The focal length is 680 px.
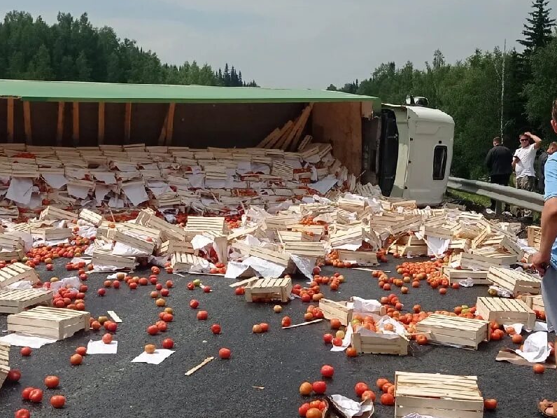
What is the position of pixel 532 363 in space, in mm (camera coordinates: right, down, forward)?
(2167, 1310, 5714)

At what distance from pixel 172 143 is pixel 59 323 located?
9.83 metres

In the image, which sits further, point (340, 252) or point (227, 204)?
point (227, 204)

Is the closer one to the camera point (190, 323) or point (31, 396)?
point (31, 396)

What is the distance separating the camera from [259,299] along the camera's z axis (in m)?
7.61

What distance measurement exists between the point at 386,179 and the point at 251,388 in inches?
420

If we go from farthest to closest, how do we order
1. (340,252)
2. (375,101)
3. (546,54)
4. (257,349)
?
1. (546,54)
2. (375,101)
3. (340,252)
4. (257,349)

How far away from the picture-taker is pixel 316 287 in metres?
8.16

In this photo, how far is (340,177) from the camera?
15378mm

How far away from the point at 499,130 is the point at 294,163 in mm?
46592

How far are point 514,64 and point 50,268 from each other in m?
55.1

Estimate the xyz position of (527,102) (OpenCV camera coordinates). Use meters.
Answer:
(19.49, -8.33, 52.51)

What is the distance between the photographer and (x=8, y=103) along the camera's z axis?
46.1 feet

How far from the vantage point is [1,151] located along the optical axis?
523 inches

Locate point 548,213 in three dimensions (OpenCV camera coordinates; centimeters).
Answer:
(171, 3, 422)

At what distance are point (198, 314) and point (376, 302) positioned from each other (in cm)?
183

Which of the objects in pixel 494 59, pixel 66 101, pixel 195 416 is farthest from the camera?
pixel 494 59

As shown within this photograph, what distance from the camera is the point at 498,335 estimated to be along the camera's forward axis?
635 centimetres

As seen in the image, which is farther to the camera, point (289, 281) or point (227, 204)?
point (227, 204)

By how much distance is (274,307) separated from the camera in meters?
7.28

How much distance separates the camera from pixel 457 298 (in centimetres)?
795

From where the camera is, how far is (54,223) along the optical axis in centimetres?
1131

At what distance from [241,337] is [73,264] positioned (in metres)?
3.65
